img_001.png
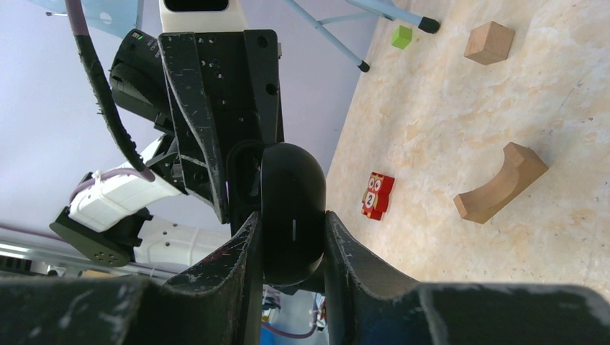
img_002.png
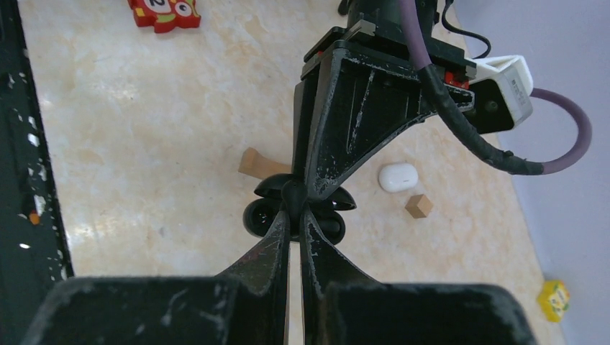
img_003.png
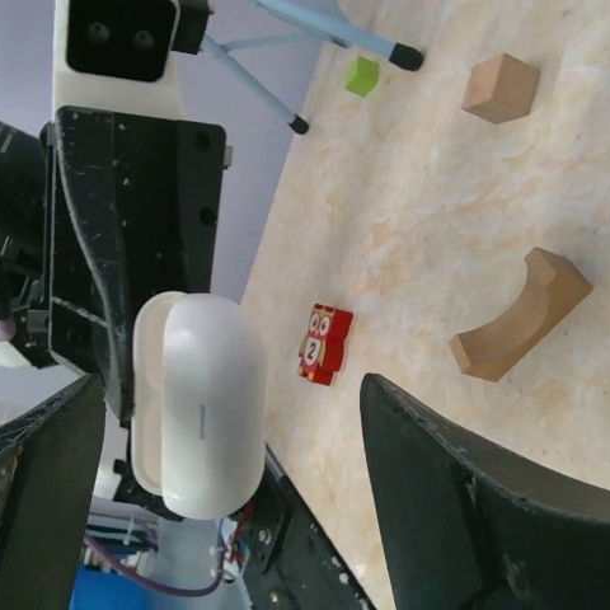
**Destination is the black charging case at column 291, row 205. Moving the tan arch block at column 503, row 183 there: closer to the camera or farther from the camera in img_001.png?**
closer

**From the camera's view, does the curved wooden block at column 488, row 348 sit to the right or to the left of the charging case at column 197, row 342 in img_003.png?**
right

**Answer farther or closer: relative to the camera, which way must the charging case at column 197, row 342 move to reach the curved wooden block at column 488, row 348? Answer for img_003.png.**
farther

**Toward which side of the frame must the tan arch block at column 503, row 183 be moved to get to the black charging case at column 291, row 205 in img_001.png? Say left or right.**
left

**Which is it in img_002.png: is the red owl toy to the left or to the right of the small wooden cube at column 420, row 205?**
left

